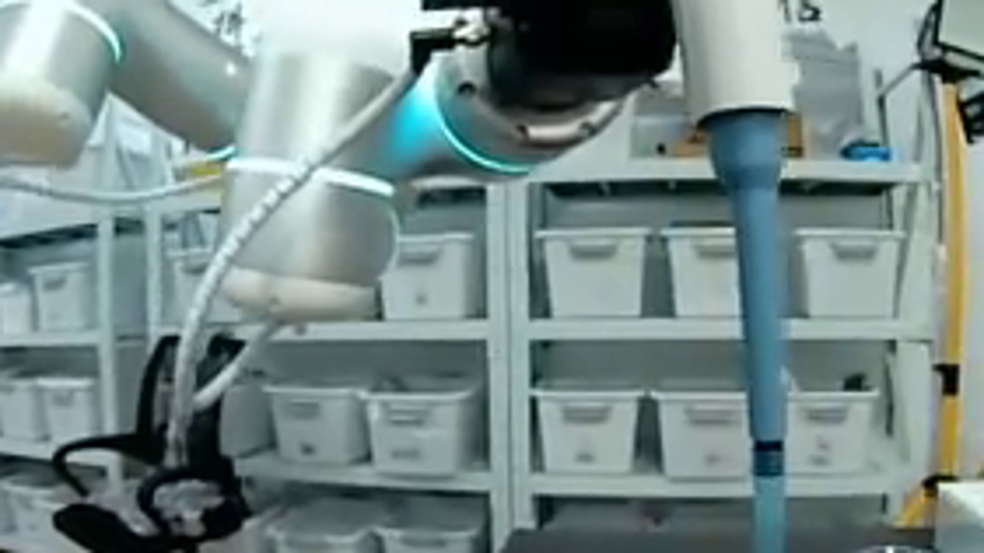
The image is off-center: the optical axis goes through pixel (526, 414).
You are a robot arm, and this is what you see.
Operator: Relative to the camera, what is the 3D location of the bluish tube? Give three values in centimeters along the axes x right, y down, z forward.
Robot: [5.3, -5.3, 15.9]
